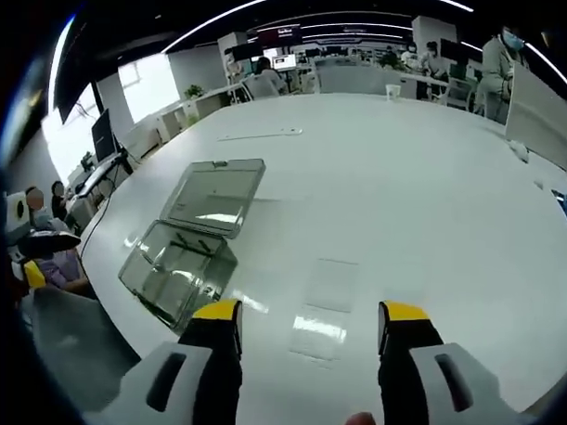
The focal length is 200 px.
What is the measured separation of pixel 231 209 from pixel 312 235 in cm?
11.0

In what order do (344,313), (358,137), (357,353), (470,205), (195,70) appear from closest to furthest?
(357,353) < (344,313) < (470,205) < (358,137) < (195,70)

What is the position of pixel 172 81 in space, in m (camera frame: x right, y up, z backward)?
(-2.944, 3.302, -3.535)

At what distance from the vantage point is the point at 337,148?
0.405 m

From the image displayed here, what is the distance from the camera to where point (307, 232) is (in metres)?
0.252

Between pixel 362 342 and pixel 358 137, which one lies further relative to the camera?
pixel 358 137

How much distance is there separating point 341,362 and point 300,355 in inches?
1.54

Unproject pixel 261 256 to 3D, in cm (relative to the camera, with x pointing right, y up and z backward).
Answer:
(-2.8, -5.5, -24.0)

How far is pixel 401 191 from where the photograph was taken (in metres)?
0.269

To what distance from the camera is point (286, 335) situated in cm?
16.3

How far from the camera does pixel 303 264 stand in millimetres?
220

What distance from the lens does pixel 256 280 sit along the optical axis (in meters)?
0.216

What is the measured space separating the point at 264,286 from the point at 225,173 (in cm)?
17.6

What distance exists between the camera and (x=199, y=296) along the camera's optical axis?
172 millimetres

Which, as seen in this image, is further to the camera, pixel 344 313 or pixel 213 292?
pixel 213 292

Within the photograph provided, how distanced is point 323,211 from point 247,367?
0.728 feet

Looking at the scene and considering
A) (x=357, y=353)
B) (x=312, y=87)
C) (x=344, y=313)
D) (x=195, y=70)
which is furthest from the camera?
(x=195, y=70)

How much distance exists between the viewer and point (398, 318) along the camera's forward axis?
72 mm

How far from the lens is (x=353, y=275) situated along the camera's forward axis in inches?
7.64

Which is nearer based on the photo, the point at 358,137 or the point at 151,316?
the point at 151,316

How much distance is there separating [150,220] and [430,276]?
0.501 meters

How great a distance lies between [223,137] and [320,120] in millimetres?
335

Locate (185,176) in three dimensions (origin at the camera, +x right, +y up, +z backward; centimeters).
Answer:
(-17.9, 6.4, -31.7)
